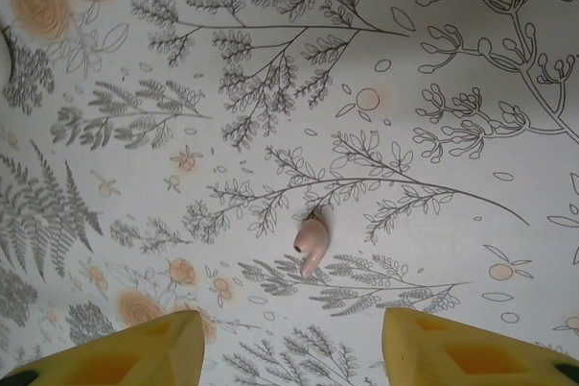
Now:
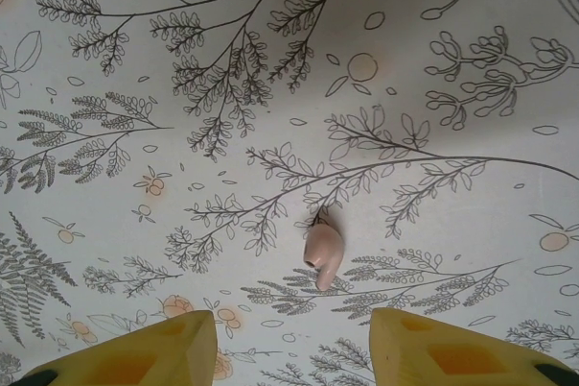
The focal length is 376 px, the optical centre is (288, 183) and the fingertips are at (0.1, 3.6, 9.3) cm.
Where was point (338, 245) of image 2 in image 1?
[324, 240]
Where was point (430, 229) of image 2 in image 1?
[402, 241]
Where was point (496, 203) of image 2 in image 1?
[457, 229]
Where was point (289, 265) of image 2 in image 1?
[282, 250]
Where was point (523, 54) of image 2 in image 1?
[492, 113]
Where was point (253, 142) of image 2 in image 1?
[273, 142]
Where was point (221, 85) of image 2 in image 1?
[257, 92]
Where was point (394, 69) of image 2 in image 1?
[392, 105]
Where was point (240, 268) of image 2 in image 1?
[240, 245]
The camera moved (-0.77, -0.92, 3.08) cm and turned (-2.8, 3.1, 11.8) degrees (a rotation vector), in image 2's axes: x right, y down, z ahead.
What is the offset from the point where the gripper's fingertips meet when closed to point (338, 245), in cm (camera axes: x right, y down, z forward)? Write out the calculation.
In image 1: (324, 240)
Lens distortion: small
Corrected for the turn = (324, 240) rotated by (2.8, -3.1, -11.8) degrees = (312, 215)
Parallax in y = 215 - 245 = -30 px
Pixels from centre = 215 - 183 = 32 px
Depth = (focal length × move down - pixels from centre × move ahead) / parallax = (376 × (-0.92) - 32 × 3.08) / (-30) = (-345.92 - 98.56) / (-30) = -444.48 / (-30) = 14.8 cm
Right of the camera = (x - centre x) × depth / focal length = (338 - 288) × 14.8 / 376 = 2.0 cm
Down from the camera = (y - centre y) × depth / focal length = (245 - 183) × 14.8 / 376 = 2.4 cm
From the fingertips = (right, down, depth) - fingertips = (2.0, 2.4, 14.8) - (0.1, 3.6, 9.3) = (1.9, -1.2, 5.5) cm
Between the fingers? no
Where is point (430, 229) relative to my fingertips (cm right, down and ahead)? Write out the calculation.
In image 1: (402, 241)
Lens distortion: small
Corrected for the turn = (402, 241) rotated by (2.8, -3.1, -11.8) degrees = (387, 200)
Parallax in x = 387 - 430 = -43 px
Pixels from centre = 387 - 288 = 99 px
Depth = (focal length × move right - pixels from centre × move ahead) / parallax = (376 × (-0.77) - 99 × 3.08) / (-43) = (-289.52 - 304.92) / (-43) = -594.44 / (-43) = 13.8 cm
Right of the camera = (x - centre x) × depth / focal length = (430 - 288) × 13.8 / 376 = 5.2 cm
Down from the camera = (y - centre y) × depth / focal length = (229 - 183) × 13.8 / 376 = 1.7 cm
From the fingertips = (right, down, depth) - fingertips = (5.2, 1.7, 13.8) - (0.1, 3.6, 9.3) = (5.1, -1.9, 4.5) cm
Between the fingers? no
